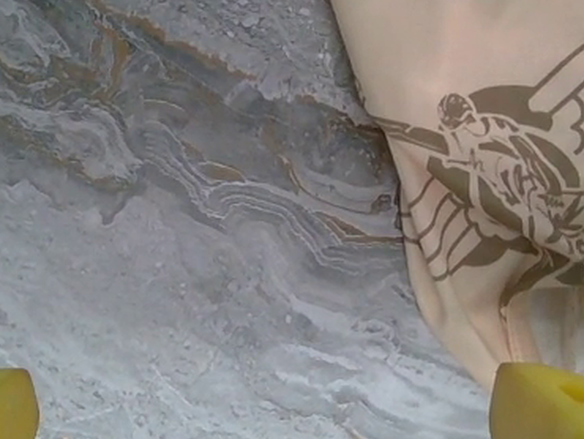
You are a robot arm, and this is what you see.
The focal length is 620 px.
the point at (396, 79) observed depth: 8.7 in
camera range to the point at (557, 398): 3.2 in
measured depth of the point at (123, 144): 7.8 in
